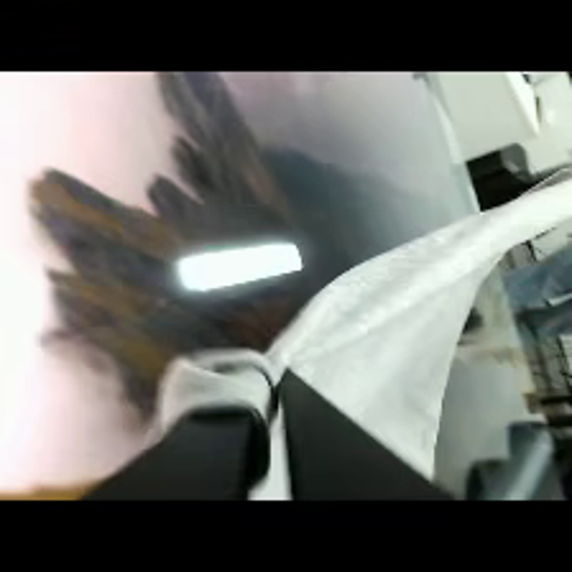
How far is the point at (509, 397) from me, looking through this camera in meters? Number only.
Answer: 1.088
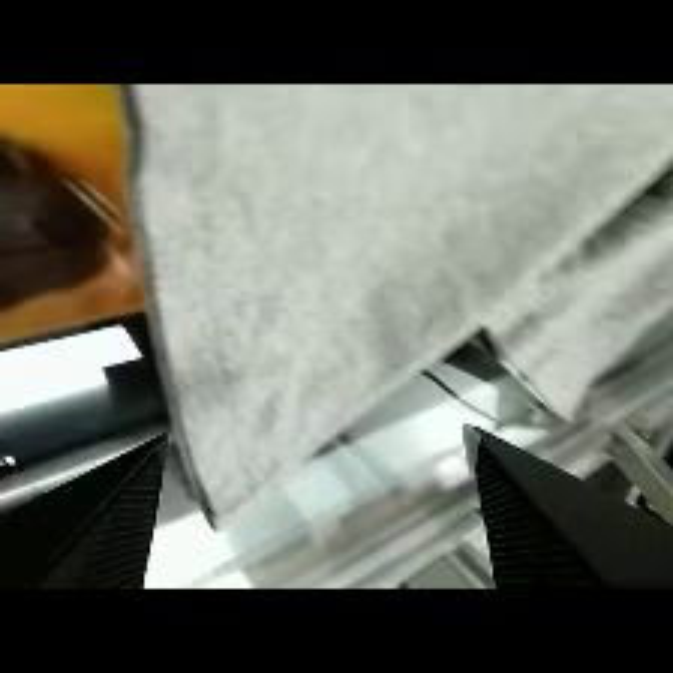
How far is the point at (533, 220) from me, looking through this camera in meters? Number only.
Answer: 0.335
